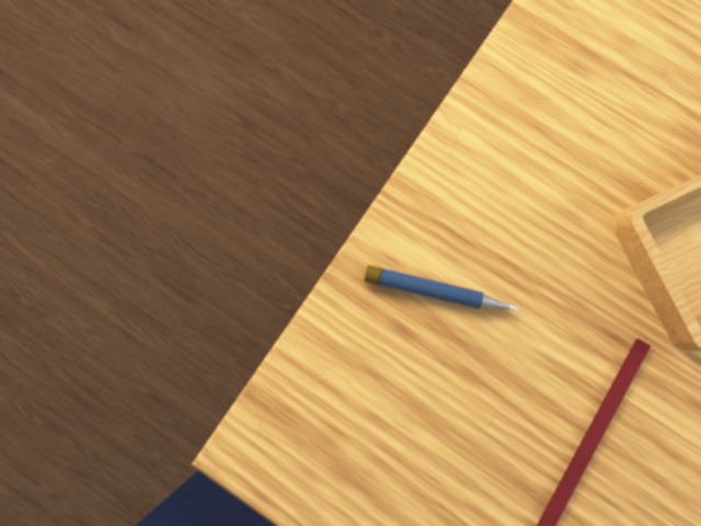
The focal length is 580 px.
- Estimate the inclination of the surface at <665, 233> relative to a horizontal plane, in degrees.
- 0°
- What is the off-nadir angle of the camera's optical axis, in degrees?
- 7°
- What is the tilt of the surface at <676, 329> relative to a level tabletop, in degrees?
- 90°
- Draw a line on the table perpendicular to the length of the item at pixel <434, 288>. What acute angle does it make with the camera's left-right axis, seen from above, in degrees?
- 78°
